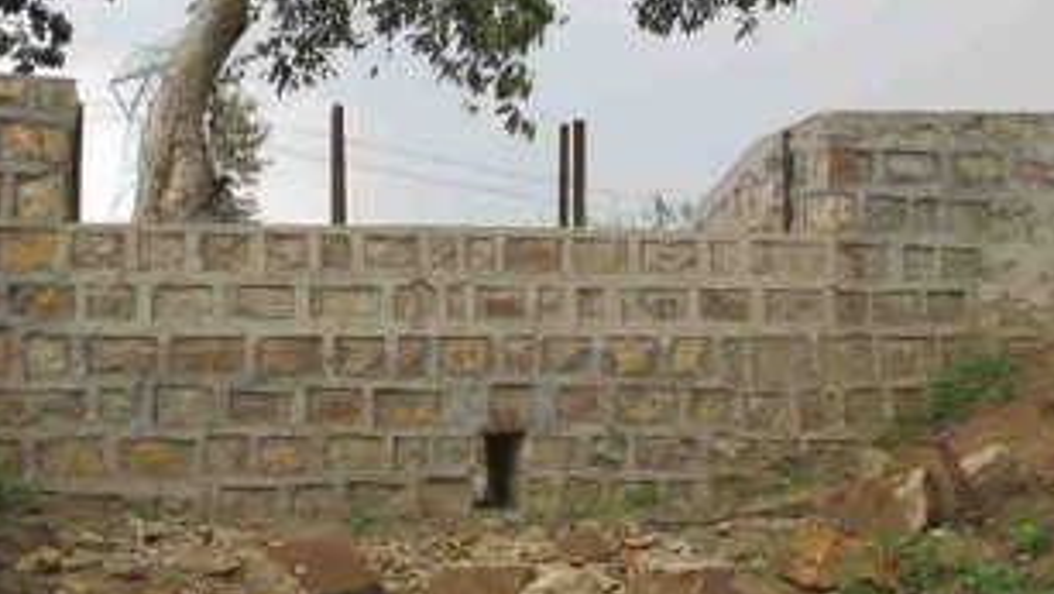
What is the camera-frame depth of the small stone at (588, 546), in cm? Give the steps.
Opposite edges: (554, 547), (614, 547)
Physical span parallel to the image plane: about 27.9 cm
Span in the image = 614 - 554 = 60 px
Focal length: about 1510 px
Distance from the camera = focal length * physical span / span in the image = 1510 * 27.9 / 60 = 702.1 cm
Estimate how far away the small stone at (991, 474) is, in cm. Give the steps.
Opposite edges: (981, 447), (1002, 500)
Physical span parallel to the image plane: about 26.4 cm
Span in the image = sqrt((1002 - 981)^2 + (500 - 447)^2) = 57 px
Distance from the camera = focal length * physical span / span in the image = 1510 * 26.4 / 57 = 699.4 cm
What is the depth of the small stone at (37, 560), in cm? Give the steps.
Opposite edges: (14, 569), (66, 552)
Physical span parallel to the image plane: about 22.8 cm
Span in the image = sqrt((66 - 14)^2 + (569 - 552)^2) = 55 px
Distance from the camera = focal length * physical span / span in the image = 1510 * 22.8 / 55 = 626.0 cm
